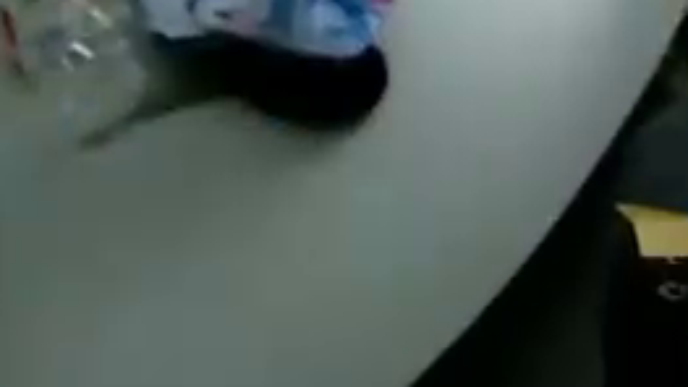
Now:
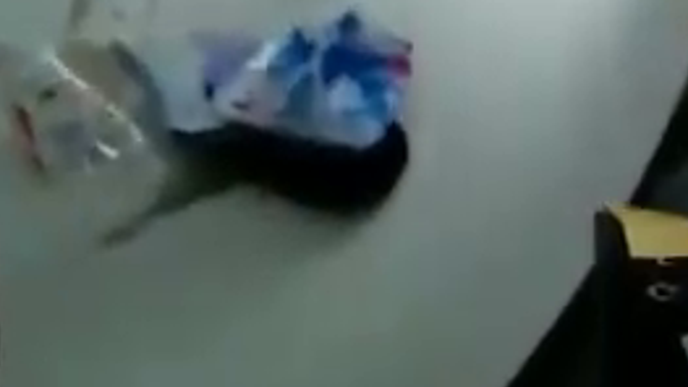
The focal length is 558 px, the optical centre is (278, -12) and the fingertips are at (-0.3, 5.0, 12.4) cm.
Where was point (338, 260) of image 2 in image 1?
[319, 173]
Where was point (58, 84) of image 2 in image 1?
out of view
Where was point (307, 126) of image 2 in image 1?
[289, 38]
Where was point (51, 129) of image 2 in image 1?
[34, 35]
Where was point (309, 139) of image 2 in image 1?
[291, 50]
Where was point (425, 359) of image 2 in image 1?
[404, 276]
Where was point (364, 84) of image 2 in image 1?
[347, 8]
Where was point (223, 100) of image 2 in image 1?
[206, 10]
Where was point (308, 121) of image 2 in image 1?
[289, 33]
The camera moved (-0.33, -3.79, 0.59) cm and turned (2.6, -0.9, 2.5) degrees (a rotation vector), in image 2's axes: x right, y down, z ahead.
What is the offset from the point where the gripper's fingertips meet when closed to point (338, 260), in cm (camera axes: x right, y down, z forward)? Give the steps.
In image 1: (319, 173)
Lens distortion: too large to triangulate
Depth ≈ 29.2 cm
Right of the camera ≈ 3.4 cm
Down from the camera ≈ 15.6 cm
From the fingertips = (right, down, depth) - fingertips = (3.4, 15.6, 29.2) - (-0.3, 5.0, 12.4) = (3.7, 10.6, 16.8) cm
Would closing now pinch that exact spot? no
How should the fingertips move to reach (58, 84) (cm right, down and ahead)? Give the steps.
In image 1: out of view, so can't triangulate
Depth ≈ 32.5 cm
Right of the camera ≈ -13.7 cm
Down from the camera ≈ 6.0 cm
From the fingertips = (right, down, depth) - fingertips = (-13.7, 6.0, 32.5) - (-0.3, 5.0, 12.4) = (-13.4, 1.0, 20.1) cm
Would closing now pinch that exact spot? no
